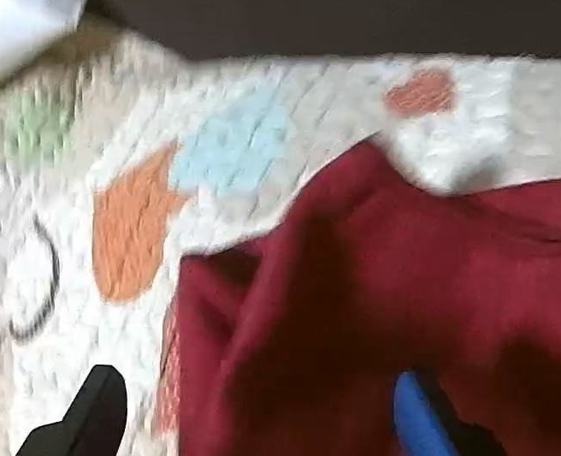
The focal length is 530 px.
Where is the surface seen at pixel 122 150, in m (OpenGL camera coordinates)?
(-0.119, 0.059, -0.385)

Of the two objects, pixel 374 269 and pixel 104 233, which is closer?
pixel 374 269

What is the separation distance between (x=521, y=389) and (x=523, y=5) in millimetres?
192

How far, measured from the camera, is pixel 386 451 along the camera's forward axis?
0.503ft

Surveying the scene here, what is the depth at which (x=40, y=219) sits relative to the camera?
0.399 m

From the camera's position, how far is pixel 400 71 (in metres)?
0.294

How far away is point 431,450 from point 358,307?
0.305ft

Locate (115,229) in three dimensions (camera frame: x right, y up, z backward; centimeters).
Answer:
(-10.9, -0.1, -34.0)

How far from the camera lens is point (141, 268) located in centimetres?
30.9

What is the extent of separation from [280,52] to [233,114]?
0.208 ft

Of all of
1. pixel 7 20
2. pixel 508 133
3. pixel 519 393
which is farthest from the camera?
pixel 7 20

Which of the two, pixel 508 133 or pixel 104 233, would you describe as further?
pixel 104 233

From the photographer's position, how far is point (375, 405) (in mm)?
163

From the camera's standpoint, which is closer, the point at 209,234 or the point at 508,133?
the point at 508,133

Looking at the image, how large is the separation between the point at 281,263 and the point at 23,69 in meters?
0.401

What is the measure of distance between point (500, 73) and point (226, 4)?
0.656 ft

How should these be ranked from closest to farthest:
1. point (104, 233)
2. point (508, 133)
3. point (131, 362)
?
point (508, 133), point (131, 362), point (104, 233)

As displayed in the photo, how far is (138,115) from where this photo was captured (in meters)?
0.401

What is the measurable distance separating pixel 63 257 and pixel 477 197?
0.284m

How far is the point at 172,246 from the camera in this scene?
30.4cm

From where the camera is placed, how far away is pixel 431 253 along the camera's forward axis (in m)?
0.186

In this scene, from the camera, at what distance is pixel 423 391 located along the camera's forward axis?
0.346ft

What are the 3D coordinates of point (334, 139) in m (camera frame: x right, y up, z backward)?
(0.029, 0.047, -0.282)
